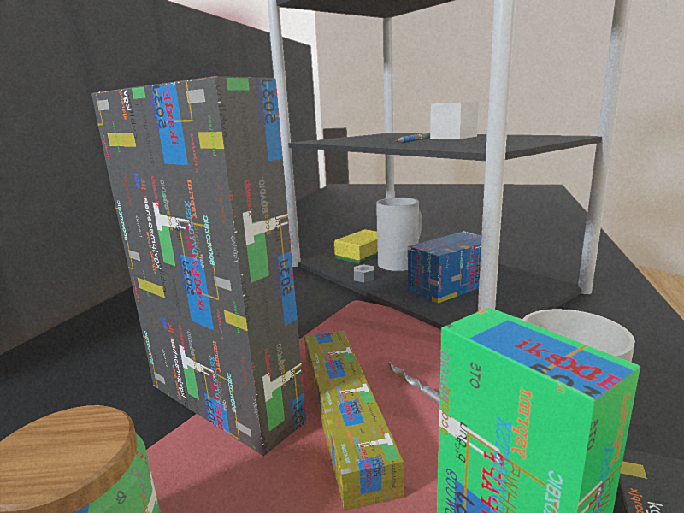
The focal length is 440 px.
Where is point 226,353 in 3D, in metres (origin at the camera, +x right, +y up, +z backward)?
(-0.094, -0.078, -0.358)

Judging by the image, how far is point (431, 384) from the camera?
1.481 feet

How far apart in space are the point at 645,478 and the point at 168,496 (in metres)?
0.33

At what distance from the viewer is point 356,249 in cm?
77.8

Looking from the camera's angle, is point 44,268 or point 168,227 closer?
point 168,227

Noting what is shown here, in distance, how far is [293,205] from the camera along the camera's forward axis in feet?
2.55

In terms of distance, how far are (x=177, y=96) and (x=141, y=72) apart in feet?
2.04

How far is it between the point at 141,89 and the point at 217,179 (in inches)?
3.93

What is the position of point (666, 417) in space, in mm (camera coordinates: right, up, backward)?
(287, -142, -392)

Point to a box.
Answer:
[353, 424]

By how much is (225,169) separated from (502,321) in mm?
197

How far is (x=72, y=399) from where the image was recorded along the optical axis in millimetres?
460

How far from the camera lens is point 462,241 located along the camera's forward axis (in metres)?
0.65

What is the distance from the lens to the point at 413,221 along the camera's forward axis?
726 mm

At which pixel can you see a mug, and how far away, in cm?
(397, 231), 72.3 cm

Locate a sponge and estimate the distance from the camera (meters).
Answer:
(357, 247), 0.776 meters

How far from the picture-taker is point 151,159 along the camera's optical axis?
0.35 meters

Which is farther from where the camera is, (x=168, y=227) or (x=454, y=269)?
(x=454, y=269)

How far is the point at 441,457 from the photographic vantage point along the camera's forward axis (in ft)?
0.89
